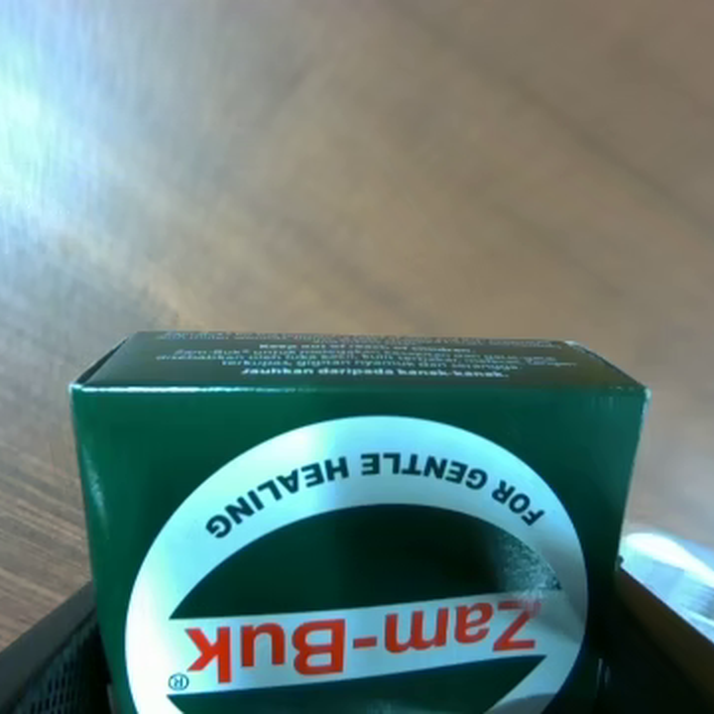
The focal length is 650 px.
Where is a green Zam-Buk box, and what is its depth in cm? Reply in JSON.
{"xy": [356, 488], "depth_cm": 6.9}
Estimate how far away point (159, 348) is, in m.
0.08
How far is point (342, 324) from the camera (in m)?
0.23
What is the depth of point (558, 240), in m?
0.24
